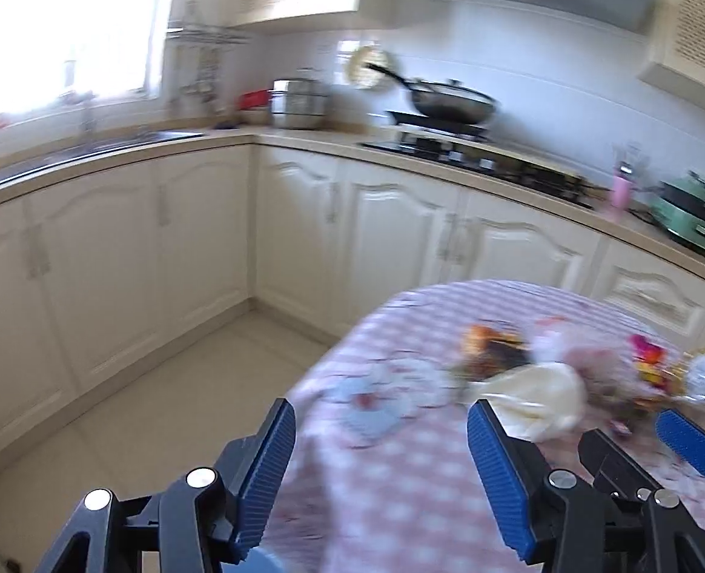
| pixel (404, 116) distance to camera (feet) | 3.8 |
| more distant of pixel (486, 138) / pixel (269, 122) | pixel (269, 122) |
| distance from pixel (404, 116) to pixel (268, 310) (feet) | 3.2 |
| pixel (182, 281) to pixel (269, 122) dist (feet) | 3.0 |
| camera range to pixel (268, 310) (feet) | 5.3 |
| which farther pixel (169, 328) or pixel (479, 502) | pixel (169, 328) |
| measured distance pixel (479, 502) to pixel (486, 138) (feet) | 4.6 |
